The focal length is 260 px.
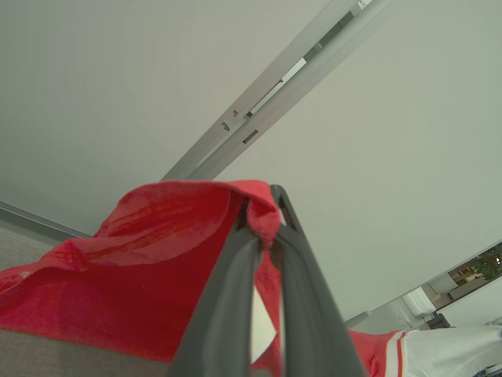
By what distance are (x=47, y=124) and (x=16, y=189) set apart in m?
0.159

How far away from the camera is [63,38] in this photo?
337 millimetres

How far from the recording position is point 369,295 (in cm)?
87.7

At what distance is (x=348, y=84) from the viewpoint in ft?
1.390

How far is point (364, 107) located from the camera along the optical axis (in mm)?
453

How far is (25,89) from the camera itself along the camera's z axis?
0.367m

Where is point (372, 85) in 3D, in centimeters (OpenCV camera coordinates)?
(21.2, -18.0, 43.1)

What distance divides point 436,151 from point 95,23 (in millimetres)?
662

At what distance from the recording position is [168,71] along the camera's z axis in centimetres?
38.1

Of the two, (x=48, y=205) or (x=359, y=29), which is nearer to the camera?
(x=359, y=29)

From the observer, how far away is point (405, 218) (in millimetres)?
657

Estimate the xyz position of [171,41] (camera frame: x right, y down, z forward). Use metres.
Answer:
(-0.113, -0.209, 0.356)

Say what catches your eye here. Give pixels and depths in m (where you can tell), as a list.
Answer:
- red garment (122, 262)
- wall (55, 94): 0.378 m

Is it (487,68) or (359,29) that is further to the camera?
(487,68)

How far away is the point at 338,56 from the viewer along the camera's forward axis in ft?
1.306

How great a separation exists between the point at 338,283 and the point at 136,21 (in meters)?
0.819

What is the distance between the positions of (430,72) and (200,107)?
409mm
